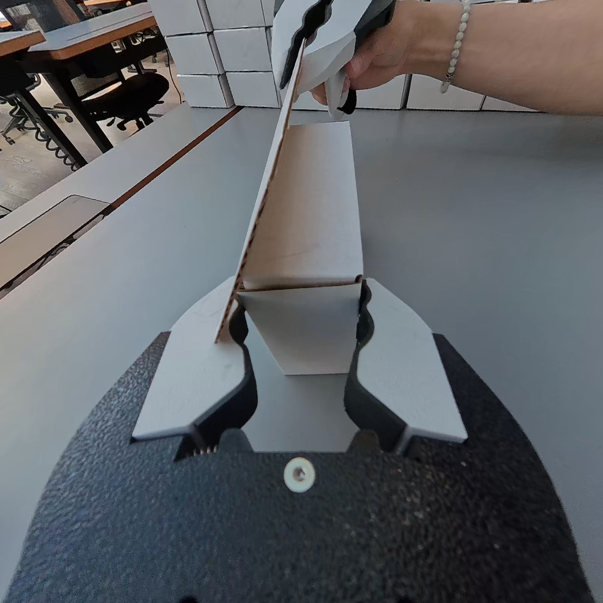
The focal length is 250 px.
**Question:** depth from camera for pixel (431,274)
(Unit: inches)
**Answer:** 8.9in

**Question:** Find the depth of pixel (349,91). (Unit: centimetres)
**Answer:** 27.8cm

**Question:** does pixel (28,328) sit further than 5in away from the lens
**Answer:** Yep

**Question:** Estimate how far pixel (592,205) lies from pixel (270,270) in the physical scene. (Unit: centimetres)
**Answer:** 33.9cm

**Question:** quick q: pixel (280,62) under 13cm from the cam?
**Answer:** Nope

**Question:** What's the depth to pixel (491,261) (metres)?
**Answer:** 0.225m

